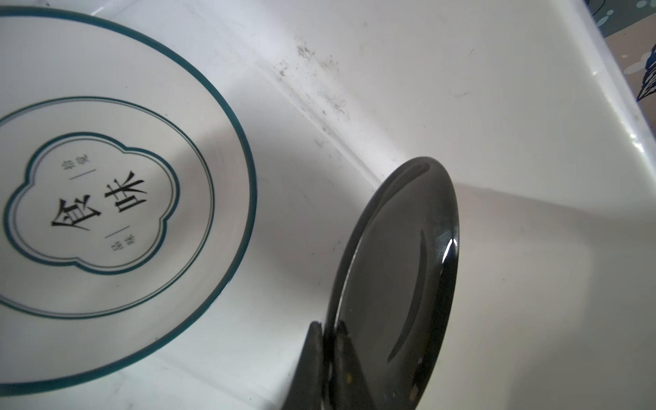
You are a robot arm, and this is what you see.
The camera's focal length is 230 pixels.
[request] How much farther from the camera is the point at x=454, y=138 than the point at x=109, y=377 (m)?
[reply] 0.046
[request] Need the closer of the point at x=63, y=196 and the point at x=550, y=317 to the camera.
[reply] point at x=63, y=196
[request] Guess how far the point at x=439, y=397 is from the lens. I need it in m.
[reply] 0.183
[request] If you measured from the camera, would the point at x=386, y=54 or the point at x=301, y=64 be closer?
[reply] point at x=386, y=54
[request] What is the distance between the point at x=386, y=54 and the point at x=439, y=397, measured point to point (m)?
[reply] 0.249
